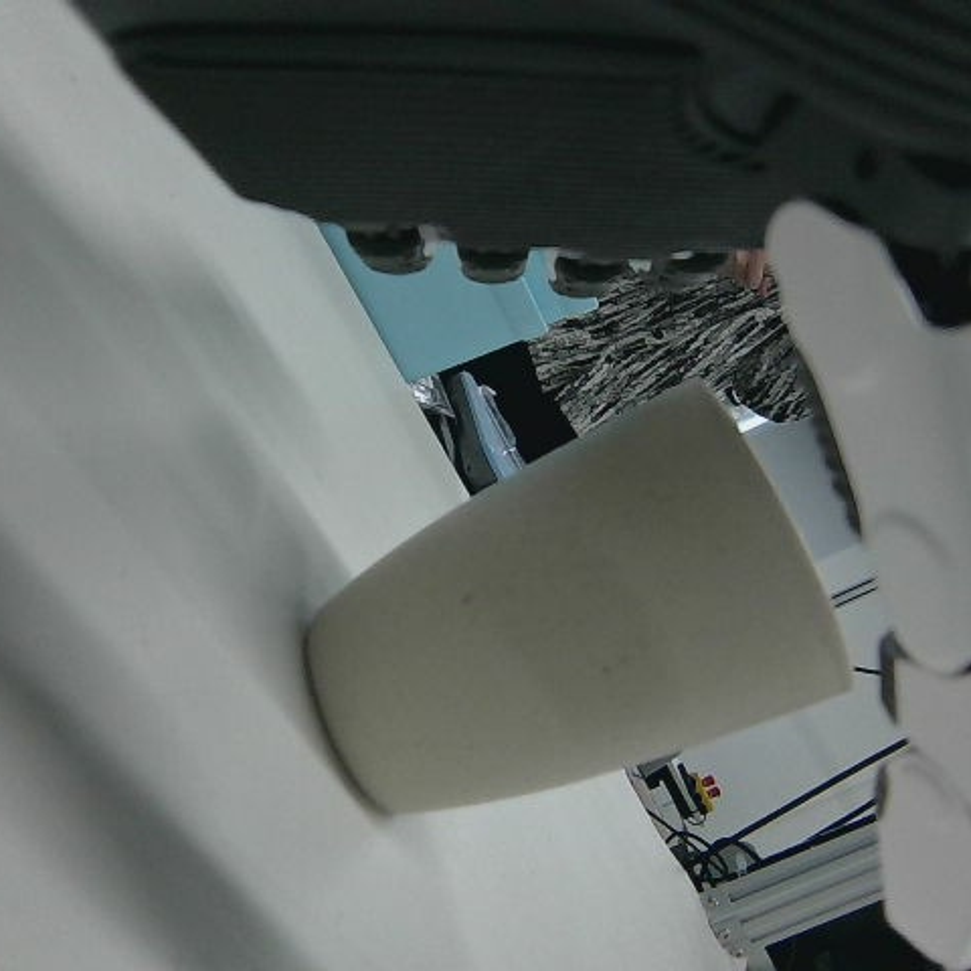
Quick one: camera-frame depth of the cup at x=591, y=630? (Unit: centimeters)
Roughly 18.1 centimeters from the viewpoint.
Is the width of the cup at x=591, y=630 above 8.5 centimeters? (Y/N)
N
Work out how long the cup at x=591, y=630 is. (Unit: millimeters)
107 millimeters, roughly.
